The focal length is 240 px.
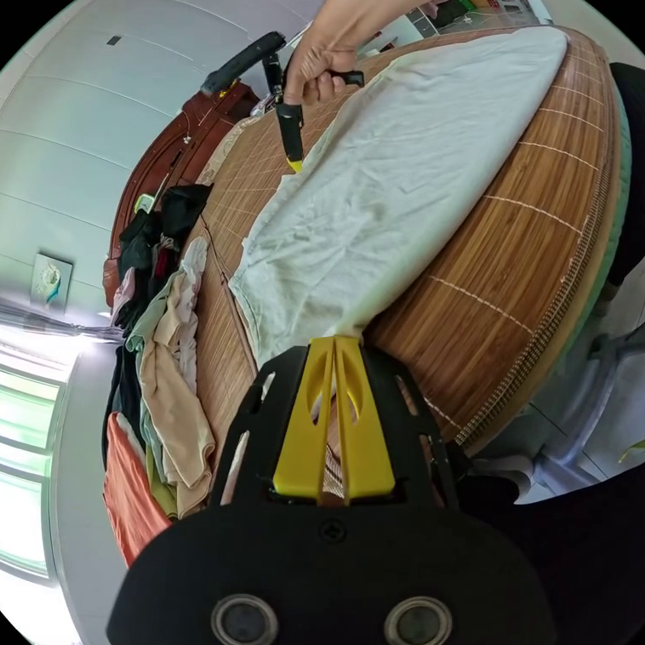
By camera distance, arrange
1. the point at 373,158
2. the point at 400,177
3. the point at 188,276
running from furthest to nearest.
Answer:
the point at 188,276
the point at 373,158
the point at 400,177

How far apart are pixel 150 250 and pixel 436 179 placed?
63.30 inches

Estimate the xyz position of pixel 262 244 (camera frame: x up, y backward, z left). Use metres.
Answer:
(0.121, -0.357, 0.092)

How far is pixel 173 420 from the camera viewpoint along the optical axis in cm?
37.1

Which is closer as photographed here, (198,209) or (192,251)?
(192,251)

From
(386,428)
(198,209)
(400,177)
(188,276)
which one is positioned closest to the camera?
(386,428)

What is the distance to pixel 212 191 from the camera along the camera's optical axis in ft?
4.067

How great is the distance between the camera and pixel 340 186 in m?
0.274

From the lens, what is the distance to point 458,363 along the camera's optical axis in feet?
0.369

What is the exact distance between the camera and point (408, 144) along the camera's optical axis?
21.2 centimetres

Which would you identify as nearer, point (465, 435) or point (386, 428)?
point (386, 428)

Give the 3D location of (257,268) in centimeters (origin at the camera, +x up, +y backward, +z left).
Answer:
(7.9, -34.0, 9.4)

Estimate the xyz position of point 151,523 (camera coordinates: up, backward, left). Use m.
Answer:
(-0.346, -0.262, 0.312)

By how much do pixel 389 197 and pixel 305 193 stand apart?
0.172 meters

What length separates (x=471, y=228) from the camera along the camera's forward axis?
0.124 metres

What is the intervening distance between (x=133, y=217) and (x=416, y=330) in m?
2.276

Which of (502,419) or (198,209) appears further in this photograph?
(198,209)

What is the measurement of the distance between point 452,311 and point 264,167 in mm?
691

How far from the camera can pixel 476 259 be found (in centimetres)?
11.8

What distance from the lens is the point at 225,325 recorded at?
420 millimetres

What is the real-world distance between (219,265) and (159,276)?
92.0 centimetres

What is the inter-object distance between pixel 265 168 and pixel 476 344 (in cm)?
69.8

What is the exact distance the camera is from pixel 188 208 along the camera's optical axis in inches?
49.92
